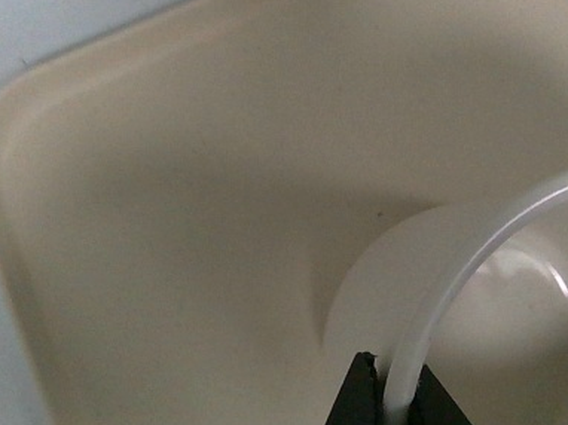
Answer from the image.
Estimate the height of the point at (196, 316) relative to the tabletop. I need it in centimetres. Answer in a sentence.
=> It's 0.0 cm up.
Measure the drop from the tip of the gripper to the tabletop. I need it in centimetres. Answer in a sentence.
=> I'd estimate 8.2 cm.
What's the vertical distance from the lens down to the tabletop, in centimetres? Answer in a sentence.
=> The camera is at 18.6 cm.
